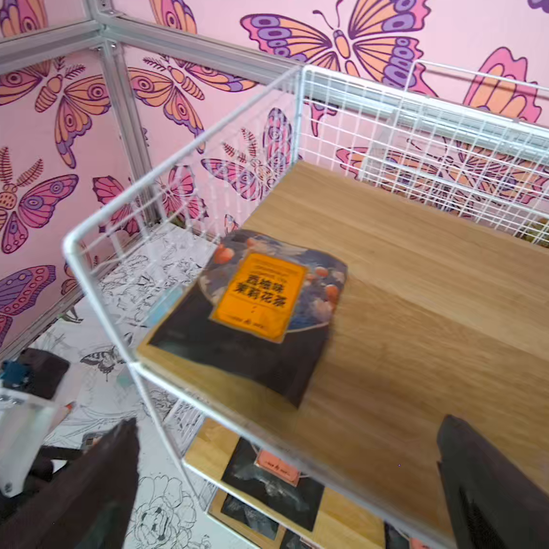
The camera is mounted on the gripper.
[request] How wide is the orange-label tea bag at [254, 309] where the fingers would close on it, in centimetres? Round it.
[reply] 4 cm
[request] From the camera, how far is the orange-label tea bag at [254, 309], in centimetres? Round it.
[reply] 16 cm
